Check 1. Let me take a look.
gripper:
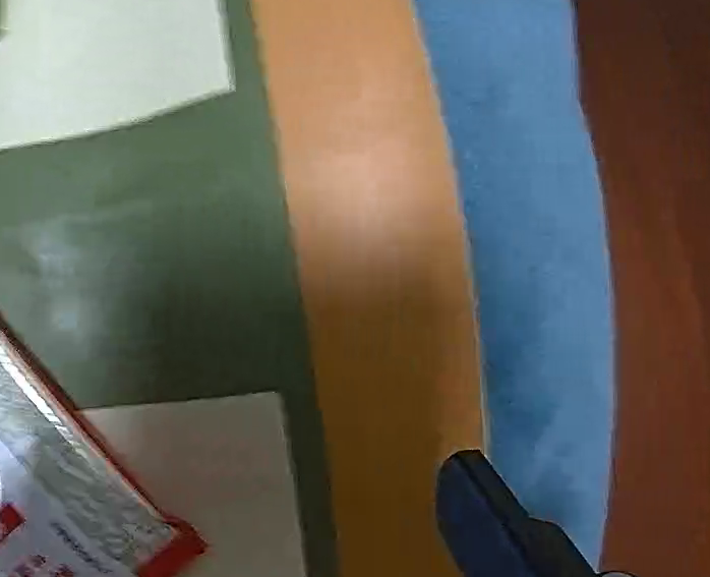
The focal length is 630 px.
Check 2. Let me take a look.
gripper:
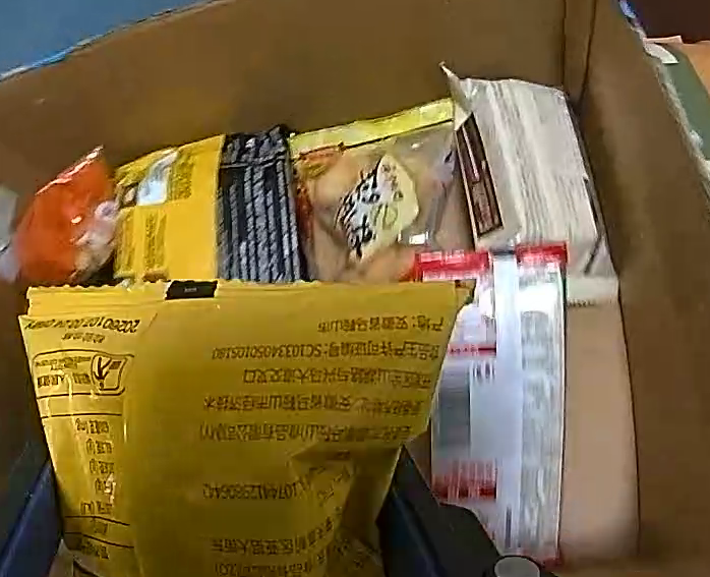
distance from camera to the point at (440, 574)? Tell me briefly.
Looks like 8.0 centimetres.

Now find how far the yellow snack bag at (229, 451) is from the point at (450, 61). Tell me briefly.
Estimated: 25.9 centimetres.

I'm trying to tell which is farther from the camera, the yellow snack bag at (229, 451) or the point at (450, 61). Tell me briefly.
the point at (450, 61)

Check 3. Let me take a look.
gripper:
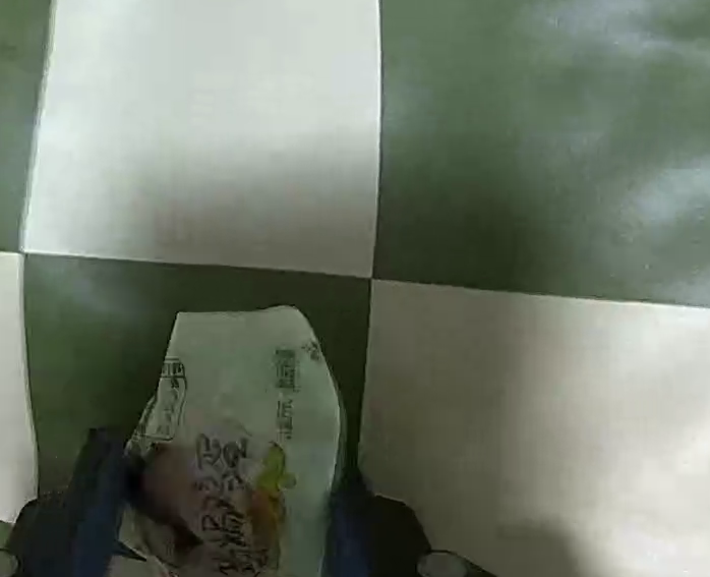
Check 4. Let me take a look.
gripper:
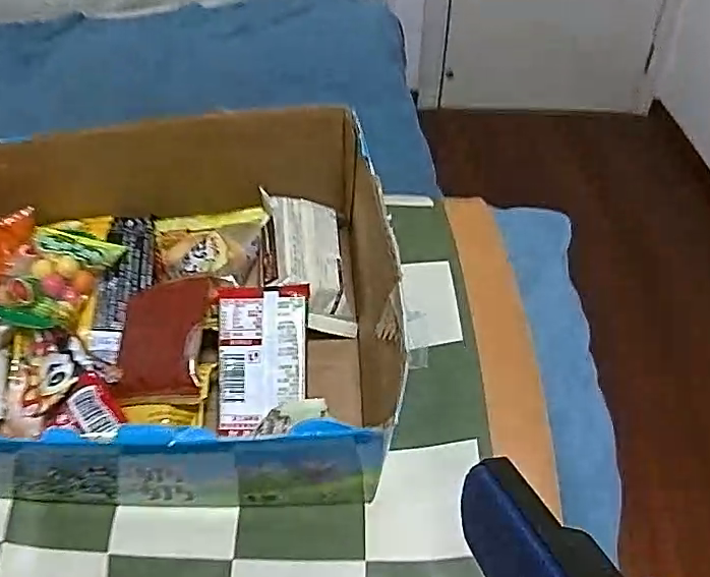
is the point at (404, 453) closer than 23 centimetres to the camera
No.

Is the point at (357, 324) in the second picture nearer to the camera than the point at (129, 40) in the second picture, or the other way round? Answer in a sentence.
The point at (357, 324) in the second picture is closer.

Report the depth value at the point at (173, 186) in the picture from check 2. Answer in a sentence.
The camera is 30.8 centimetres from the point at (173, 186) in the picture from check 2.

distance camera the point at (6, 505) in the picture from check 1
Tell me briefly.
About 13.1 centimetres.

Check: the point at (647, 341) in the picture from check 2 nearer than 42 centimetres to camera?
Yes.

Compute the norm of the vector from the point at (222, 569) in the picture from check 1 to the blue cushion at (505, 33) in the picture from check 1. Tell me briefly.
Close to 14.7 centimetres.

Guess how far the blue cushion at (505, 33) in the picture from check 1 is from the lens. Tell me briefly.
Looks like 14.8 centimetres.

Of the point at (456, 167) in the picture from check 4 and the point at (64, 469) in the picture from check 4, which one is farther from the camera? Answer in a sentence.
The more distant is the point at (456, 167) in the picture from check 4.

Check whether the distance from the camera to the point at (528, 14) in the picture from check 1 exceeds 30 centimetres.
No.

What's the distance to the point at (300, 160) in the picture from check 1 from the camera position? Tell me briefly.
Around 13.8 centimetres.

